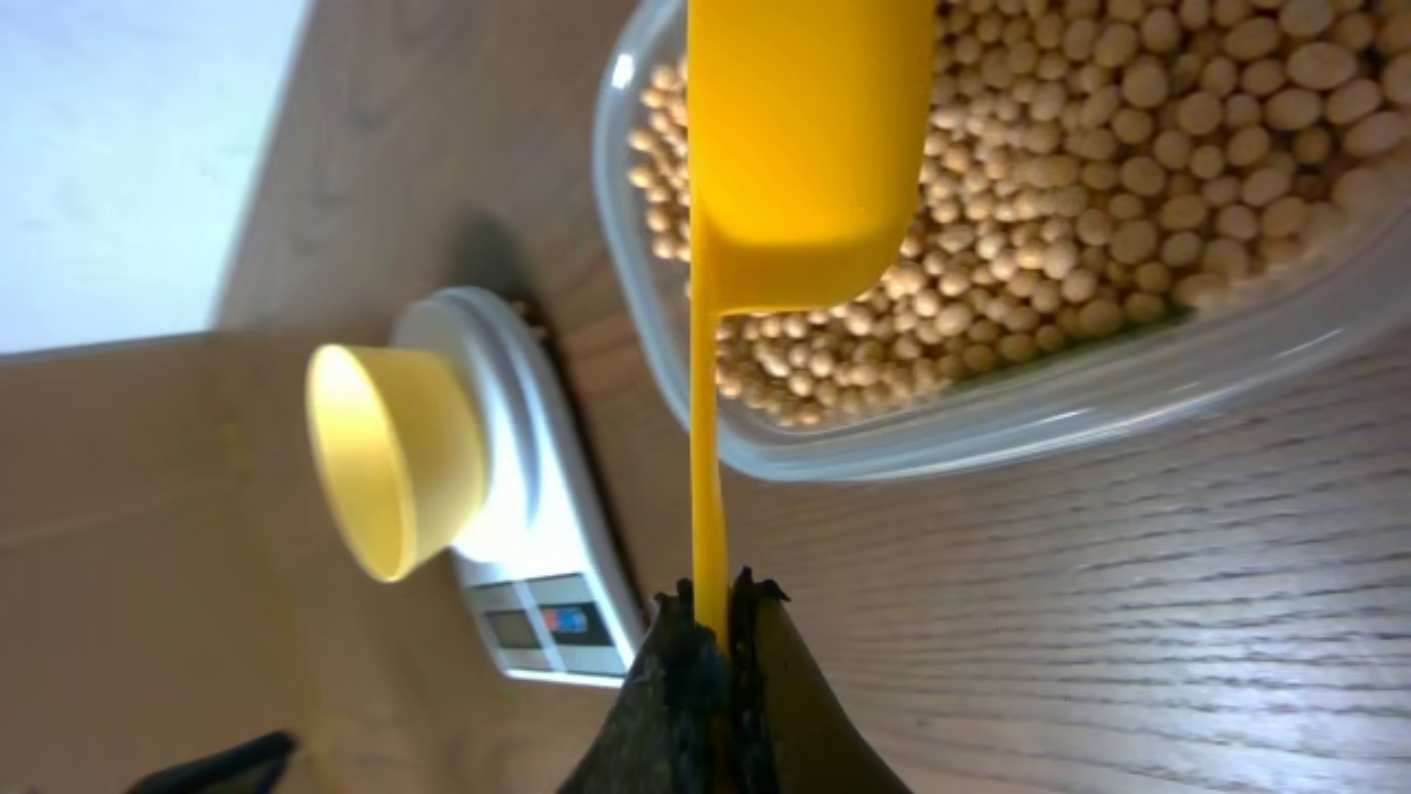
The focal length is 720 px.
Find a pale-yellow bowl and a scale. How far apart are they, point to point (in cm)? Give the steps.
Pale-yellow bowl: pixel (393, 420), depth ≈ 30.5 cm
Scale: pixel (545, 592), depth ≈ 36.6 cm
Difference in the image plane ≈ 10.4 cm
Depth difference = 36.6 - 30.5 = 6.1 cm
Total distance = sqrt(difference in the image plane^2 + depth difference^2) = sqrt(10.4^2 + 6.1^2) = 12.1 cm
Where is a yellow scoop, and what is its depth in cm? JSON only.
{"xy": [805, 67], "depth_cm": 10.2}
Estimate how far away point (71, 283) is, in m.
0.757
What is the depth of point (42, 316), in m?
0.808
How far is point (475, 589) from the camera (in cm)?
43.2
